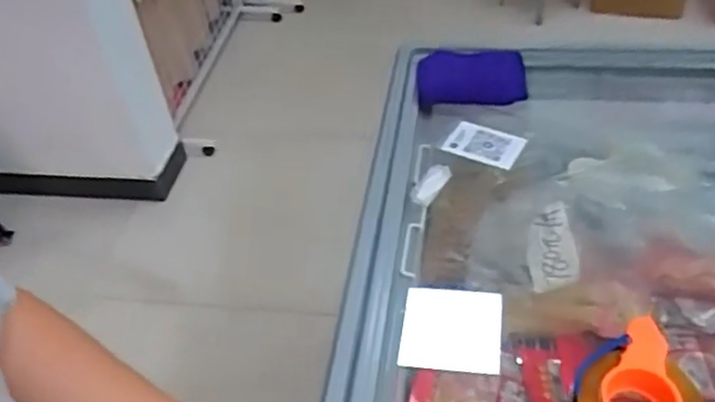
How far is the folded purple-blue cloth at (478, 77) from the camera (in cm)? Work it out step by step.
Endpoints: (416, 81), (525, 72)
Physical size ≈ 19.9 cm
Apparent size = sqrt((525 - 416)^2 + (81 - 72)^2) = 109 px
Focal length ≈ 680 px
Depth = focal length * physical size / apparent size = 680 * 19.9 / 109 = 124.1 cm
